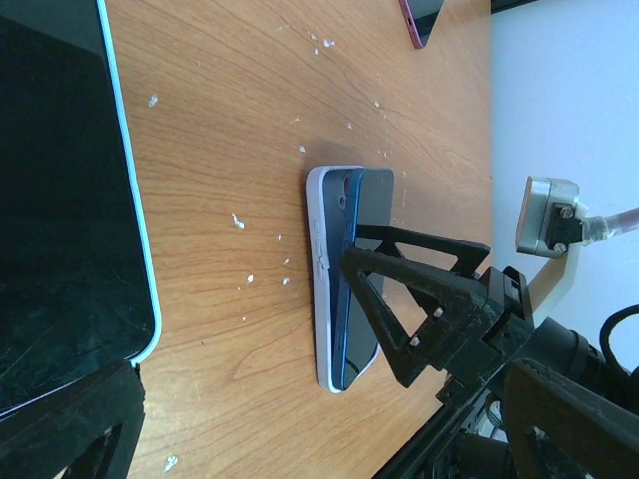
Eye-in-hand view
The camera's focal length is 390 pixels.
**pixel column 416, row 90 vs pixel column 79, row 199, which is further away**
Pixel column 416, row 90.

**pixel column 451, row 136 vs pixel column 288, row 202, which is further away**
Pixel column 451, row 136.

**pixel column 297, row 252 vs pixel column 104, row 30, which is further away**
Pixel column 297, row 252.

**What's the 3D distance pixel column 79, row 199 to pixel column 104, row 30?**
6.0 centimetres.

**Depth estimate for pixel column 319, row 267, please.**
24.3 centimetres.

**If I drew a straight line from pixel column 451, row 136 to pixel column 297, row 252, how long would it be?**
36.8 centimetres.

